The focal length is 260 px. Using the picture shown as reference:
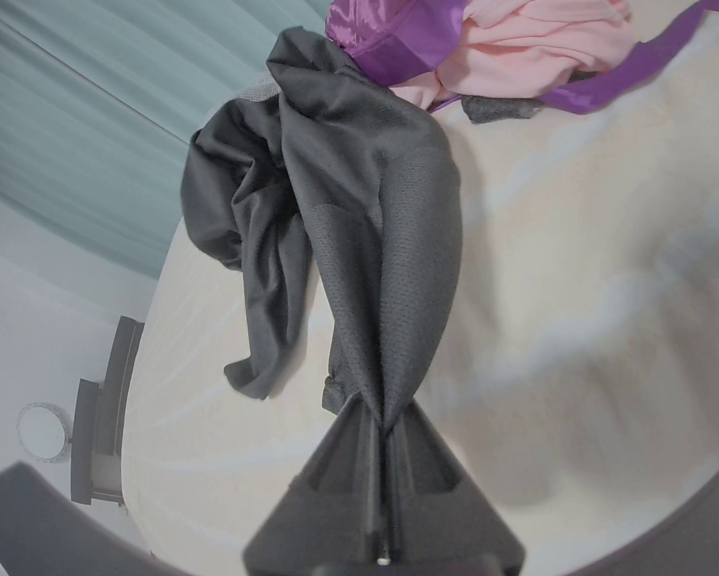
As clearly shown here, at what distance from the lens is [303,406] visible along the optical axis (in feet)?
0.515

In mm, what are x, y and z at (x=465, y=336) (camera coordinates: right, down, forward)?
(44, 21, 104)

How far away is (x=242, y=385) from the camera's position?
18.1 cm

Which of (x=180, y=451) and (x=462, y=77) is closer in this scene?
(x=462, y=77)

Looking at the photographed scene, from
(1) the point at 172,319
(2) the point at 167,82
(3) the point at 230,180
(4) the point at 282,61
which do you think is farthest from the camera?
(2) the point at 167,82

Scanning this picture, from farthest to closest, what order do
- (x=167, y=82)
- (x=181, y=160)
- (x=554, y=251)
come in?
(x=181, y=160) → (x=167, y=82) → (x=554, y=251)

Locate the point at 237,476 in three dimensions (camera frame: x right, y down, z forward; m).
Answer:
(-0.103, 0.159, 0.185)

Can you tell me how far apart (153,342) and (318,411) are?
73.8 cm

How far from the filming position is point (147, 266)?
2079 mm

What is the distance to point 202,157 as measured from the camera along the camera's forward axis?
20.4 centimetres

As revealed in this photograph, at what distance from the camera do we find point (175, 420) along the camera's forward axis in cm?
32.1

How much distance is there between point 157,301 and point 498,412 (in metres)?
1.071

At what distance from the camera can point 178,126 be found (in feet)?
3.674

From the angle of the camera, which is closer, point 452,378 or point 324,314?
point 452,378

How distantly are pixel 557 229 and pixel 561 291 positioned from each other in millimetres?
27

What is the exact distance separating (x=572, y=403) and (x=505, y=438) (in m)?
0.027

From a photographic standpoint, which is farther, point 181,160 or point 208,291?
point 181,160

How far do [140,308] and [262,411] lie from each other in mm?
2733

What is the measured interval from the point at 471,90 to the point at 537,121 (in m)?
0.049

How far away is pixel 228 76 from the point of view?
96.2 cm

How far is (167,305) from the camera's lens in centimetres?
61.7

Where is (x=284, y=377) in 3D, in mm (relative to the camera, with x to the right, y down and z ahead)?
(-53, 64, 178)

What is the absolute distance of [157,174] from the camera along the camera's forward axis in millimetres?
1340
